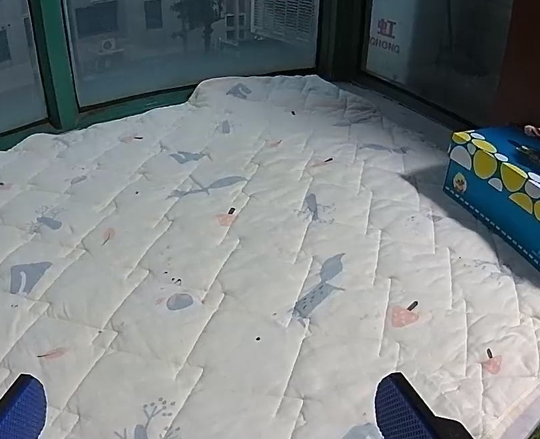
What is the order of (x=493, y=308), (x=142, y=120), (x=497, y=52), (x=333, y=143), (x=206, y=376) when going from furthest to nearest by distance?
1. (x=497, y=52)
2. (x=142, y=120)
3. (x=333, y=143)
4. (x=493, y=308)
5. (x=206, y=376)

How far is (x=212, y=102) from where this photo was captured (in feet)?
2.367

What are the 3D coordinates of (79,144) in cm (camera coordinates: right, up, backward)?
(-29.4, 12.5, -58.9)

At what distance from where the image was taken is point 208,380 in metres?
0.277

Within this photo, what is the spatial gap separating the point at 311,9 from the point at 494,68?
1.684ft

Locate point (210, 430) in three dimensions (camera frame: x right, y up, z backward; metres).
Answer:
(-0.036, -0.139, -0.243)

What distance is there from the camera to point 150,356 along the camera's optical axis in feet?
0.949

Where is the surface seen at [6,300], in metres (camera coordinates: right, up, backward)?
(-0.242, -0.071, -0.317)

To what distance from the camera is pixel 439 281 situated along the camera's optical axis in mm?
377

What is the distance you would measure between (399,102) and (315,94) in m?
0.209

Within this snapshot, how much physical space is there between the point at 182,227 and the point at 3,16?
489 mm

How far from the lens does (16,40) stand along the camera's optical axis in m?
0.544

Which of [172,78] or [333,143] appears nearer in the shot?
[333,143]

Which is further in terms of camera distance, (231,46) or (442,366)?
(231,46)

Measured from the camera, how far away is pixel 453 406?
26.1 centimetres

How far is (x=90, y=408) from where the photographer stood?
24.5cm

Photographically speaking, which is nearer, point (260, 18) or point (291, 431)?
point (291, 431)

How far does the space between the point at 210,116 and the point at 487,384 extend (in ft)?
1.890

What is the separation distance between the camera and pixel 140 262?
37.6cm

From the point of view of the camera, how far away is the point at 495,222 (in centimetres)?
44.4

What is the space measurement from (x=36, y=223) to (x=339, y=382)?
0.367 m

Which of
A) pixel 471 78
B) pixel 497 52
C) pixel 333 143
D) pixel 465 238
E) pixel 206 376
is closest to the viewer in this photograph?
pixel 206 376

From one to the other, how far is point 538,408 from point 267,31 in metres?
0.817
